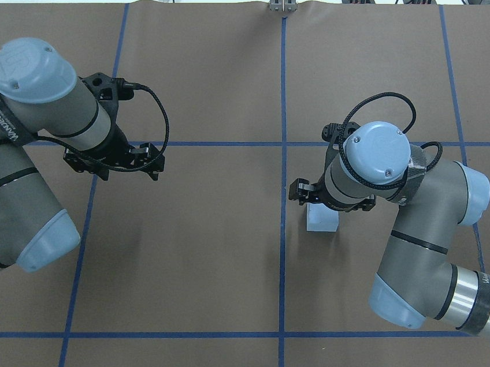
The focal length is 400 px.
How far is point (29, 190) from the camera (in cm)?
47.4
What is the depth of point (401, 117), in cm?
92.9
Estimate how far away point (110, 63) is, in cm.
97.2
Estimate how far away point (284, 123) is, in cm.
91.7
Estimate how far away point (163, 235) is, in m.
0.823
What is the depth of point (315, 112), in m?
0.930
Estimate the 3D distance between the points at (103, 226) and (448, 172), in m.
0.671
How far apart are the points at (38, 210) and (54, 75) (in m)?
0.156
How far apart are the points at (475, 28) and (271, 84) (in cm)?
54.3
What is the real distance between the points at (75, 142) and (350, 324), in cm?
55.7
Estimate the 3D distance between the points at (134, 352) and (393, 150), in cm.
59.4
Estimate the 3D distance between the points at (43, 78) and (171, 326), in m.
0.498
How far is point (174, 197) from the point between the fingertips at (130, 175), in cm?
12.7
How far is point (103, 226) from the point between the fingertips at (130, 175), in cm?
15.9
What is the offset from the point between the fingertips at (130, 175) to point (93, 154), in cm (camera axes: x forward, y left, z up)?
-16.2, -1.2, 2.3
